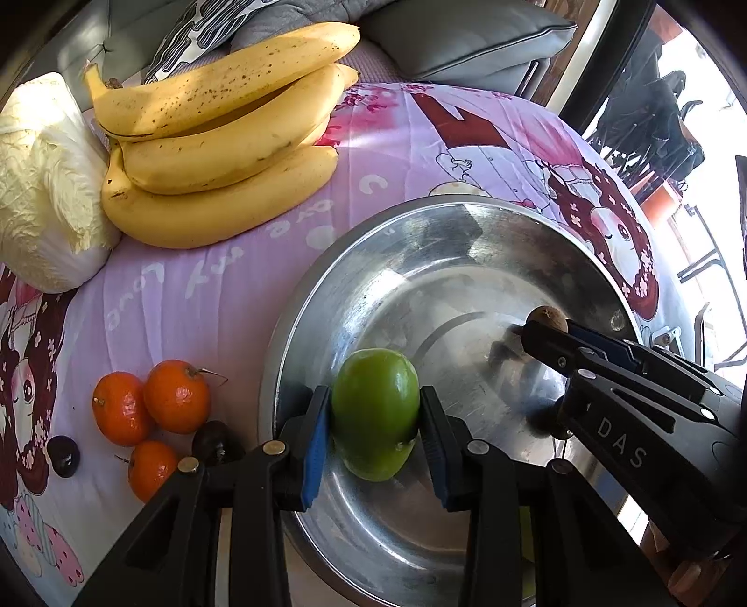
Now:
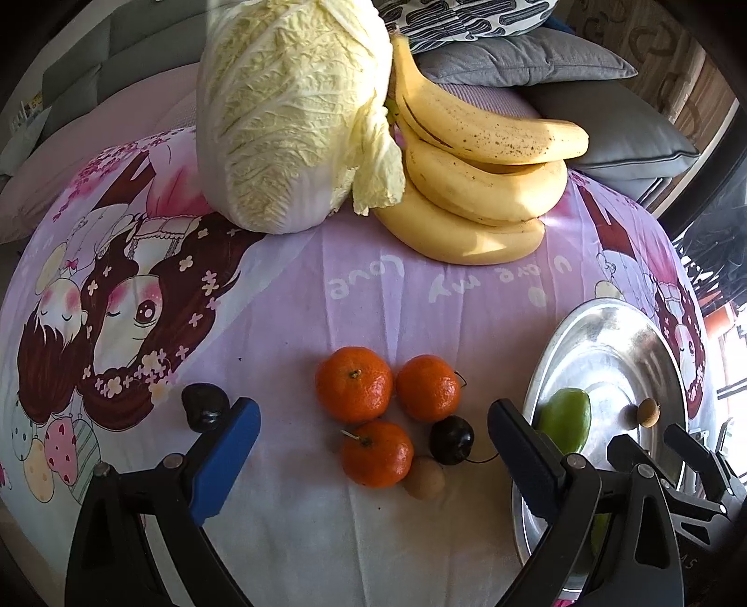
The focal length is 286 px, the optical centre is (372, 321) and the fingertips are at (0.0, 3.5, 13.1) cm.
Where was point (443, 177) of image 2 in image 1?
[146, 169]
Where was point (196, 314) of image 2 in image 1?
[49, 379]
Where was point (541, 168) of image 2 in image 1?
[289, 89]
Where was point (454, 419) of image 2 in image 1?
[211, 424]
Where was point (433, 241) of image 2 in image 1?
[175, 233]
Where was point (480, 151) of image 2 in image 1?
[176, 119]
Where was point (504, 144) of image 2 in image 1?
[200, 95]
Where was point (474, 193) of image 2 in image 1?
[183, 164]
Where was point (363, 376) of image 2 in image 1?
[107, 402]
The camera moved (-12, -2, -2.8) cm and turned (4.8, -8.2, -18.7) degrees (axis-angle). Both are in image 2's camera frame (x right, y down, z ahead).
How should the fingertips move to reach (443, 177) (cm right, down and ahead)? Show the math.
Match in image 1: (146, 169)
Lens distortion: too large to triangulate
Depth ≈ 15.7 cm
Right of the camera ≈ 4.4 cm
Down from the camera ≈ -8.9 cm
Offset = (right, down, depth) - fingertips = (4.4, -8.9, 15.7) - (0.0, 3.5, 13.1) = (4.4, -12.4, 2.6) cm
Is that point where the fingertips would close? no
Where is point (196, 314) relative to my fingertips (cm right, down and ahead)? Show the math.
Match in image 1: (49, 379)
Lens distortion: too large to triangulate
Depth ≈ 17.0 cm
Right of the camera ≈ -12.1 cm
Down from the camera ≈ -0.5 cm
Offset = (right, down, depth) - fingertips = (-12.1, -0.5, 17.0) - (0.0, 3.5, 13.1) = (-12.1, -4.0, 3.9) cm
Is that point where the fingertips would close? no
